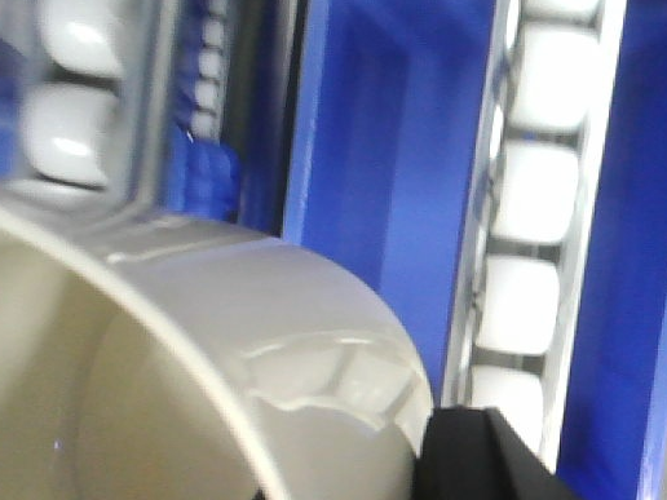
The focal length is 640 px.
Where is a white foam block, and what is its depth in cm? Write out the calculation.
Location: (540, 180)
Edges: (528, 241), (545, 143)
Span in the image = √((545 − 528)² + (241 − 143)²) = 99 px
Actual span ≈ 3.2 cm
Depth = focal length × actual span ÷ span in the image = 640 × 3.2 ÷ 99 = 20.7 cm
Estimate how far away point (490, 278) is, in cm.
21.3
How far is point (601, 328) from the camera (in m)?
0.72
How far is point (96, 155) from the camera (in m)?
0.25
